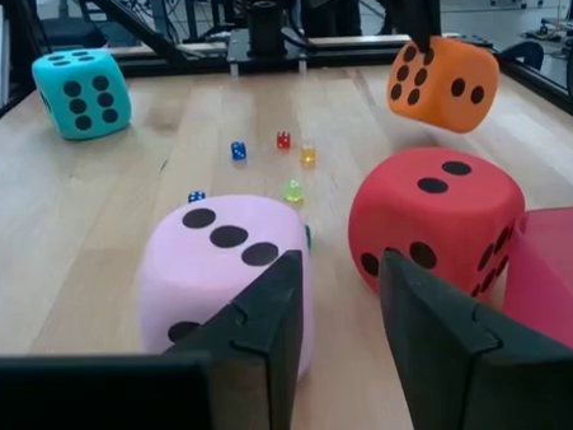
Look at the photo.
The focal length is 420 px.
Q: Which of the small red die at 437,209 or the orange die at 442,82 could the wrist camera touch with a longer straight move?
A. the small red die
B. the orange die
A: B
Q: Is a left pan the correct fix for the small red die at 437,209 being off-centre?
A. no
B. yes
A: A
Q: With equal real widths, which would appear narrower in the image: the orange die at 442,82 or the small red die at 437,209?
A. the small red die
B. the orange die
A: B
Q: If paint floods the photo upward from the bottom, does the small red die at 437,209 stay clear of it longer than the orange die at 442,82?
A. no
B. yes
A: A
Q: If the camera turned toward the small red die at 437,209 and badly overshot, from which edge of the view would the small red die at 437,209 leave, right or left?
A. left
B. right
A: A
